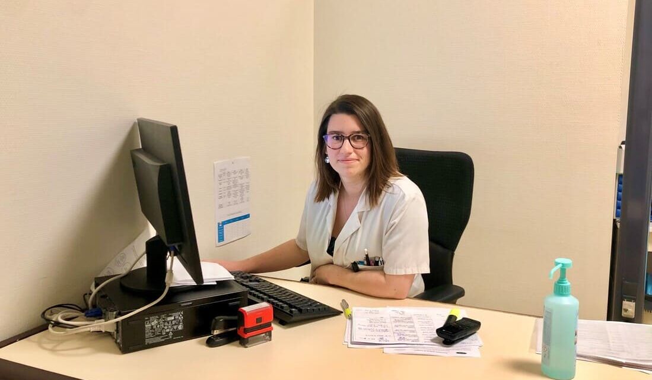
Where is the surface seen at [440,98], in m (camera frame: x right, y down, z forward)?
(0.53, -0.42, 2.40)

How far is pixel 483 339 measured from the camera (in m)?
1.26

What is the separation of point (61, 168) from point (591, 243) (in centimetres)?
203

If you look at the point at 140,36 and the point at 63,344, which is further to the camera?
the point at 140,36

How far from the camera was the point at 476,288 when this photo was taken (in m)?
2.46

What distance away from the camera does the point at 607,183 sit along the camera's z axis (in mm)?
2150

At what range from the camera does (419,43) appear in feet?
7.89

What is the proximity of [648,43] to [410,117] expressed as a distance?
1.00 metres

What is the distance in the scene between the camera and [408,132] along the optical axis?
98.0 inches

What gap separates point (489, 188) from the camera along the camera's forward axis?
2359 millimetres

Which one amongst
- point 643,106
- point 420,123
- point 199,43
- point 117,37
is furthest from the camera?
point 420,123

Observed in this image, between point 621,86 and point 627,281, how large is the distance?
31.9 inches

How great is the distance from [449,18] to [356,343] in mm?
1654

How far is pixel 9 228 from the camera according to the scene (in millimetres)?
1206

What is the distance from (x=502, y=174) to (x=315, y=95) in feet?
3.29

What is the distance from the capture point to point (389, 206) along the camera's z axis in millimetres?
1706

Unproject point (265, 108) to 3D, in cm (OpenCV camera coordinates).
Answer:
(-25, -34, 218)

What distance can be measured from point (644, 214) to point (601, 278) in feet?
1.07

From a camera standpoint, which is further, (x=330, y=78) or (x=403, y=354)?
(x=330, y=78)

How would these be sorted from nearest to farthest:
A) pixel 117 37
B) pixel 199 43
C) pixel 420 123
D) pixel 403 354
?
pixel 403 354, pixel 117 37, pixel 199 43, pixel 420 123

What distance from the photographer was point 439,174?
6.50ft

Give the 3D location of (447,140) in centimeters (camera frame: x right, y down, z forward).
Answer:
(57, -23, 241)
